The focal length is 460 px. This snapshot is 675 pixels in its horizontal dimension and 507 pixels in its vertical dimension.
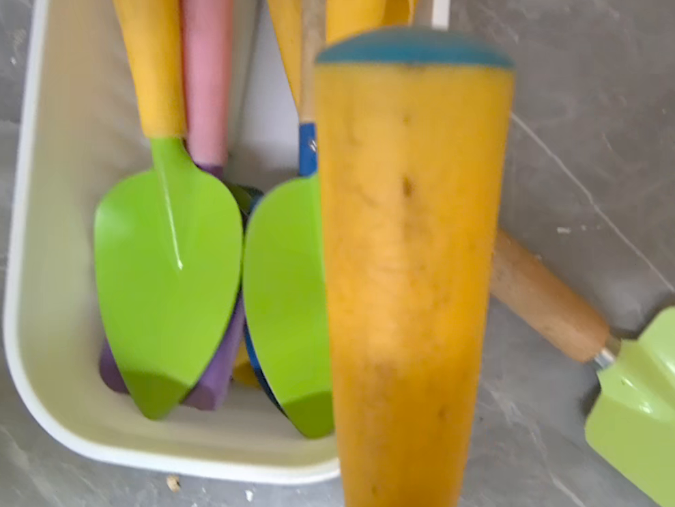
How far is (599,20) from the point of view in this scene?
0.224 m

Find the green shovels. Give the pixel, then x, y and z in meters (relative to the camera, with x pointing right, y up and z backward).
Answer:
[168,274], at (-0.076, -0.010, -0.219)

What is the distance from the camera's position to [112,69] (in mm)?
232

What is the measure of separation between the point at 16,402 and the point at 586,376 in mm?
299

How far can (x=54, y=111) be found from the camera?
207 millimetres

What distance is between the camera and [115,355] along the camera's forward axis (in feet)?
0.703

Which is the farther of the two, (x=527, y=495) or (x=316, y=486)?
(x=316, y=486)

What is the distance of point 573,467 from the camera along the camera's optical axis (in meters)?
0.203

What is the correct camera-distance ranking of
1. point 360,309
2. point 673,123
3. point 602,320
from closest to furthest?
1. point 360,309
2. point 602,320
3. point 673,123

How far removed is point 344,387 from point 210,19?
0.184 m

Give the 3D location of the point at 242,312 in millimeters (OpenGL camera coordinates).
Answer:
(-39, -24, -200)

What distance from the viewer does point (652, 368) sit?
0.196 m

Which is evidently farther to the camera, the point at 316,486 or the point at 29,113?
the point at 316,486

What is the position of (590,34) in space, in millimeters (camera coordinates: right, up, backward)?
(126, 100, -224)

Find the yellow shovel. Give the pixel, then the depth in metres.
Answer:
(408, 274), 0.059 metres

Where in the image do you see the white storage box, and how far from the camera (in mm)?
[33, 303], 199 mm

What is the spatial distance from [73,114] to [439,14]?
15.8 centimetres

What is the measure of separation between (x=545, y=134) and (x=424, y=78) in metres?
0.197

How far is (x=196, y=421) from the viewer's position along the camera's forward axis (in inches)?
8.08

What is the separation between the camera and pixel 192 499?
238 mm
